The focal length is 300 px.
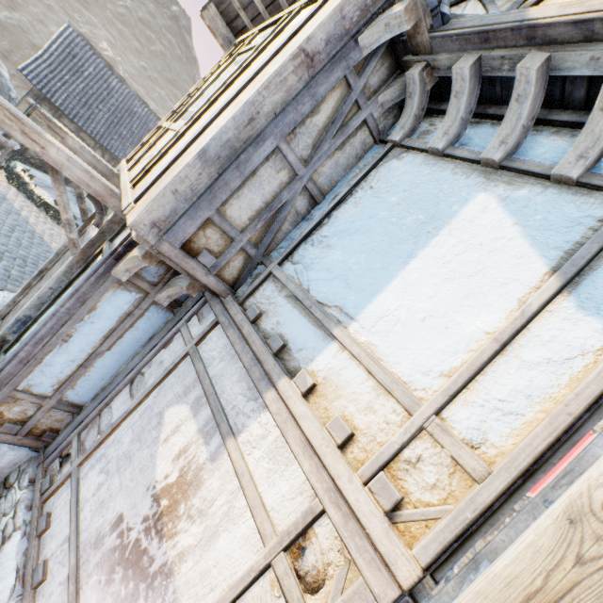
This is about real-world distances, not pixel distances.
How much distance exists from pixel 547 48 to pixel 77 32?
65.4 feet

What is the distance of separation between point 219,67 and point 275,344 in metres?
4.84

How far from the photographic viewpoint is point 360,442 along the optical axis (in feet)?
6.17

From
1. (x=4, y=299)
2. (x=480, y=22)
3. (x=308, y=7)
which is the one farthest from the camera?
(x=4, y=299)

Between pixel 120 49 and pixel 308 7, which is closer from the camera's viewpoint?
pixel 308 7

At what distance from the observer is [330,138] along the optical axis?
9.67 ft

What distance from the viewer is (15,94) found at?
47.4 feet

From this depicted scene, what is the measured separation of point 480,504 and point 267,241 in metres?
2.64

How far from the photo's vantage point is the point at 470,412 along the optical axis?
1.66m

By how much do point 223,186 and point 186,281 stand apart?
111 centimetres

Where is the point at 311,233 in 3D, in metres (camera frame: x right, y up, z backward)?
(0.10, 0.70, -3.09)

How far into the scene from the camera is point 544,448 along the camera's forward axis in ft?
4.63

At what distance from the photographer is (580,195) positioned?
1908mm

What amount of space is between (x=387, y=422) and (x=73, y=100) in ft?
61.3

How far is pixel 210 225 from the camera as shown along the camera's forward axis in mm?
2848

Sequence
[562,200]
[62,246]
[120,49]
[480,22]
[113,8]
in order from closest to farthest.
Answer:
1. [562,200]
2. [480,22]
3. [62,246]
4. [120,49]
5. [113,8]

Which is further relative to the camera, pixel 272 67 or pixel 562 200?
pixel 272 67

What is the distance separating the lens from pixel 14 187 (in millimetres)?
11141

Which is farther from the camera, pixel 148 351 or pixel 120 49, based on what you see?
pixel 120 49

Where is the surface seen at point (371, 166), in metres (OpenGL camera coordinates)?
(0.71, 1.37, -3.06)

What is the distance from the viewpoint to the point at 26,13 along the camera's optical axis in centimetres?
3981

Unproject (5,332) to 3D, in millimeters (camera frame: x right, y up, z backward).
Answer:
(-3568, -369, -3631)

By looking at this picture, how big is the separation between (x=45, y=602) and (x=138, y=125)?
19.2m
